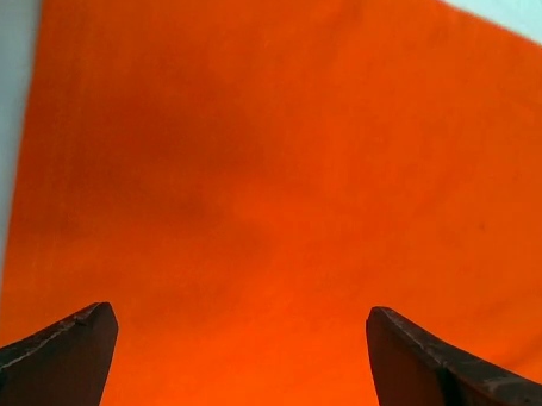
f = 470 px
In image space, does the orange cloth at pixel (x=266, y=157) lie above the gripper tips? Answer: Yes.
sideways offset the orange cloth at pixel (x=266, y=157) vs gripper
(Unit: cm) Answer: It's 0.9 centimetres to the right.
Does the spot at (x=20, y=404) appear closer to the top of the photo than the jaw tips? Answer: No.
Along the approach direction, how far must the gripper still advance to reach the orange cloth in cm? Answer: Looks like 7.7 centimetres.
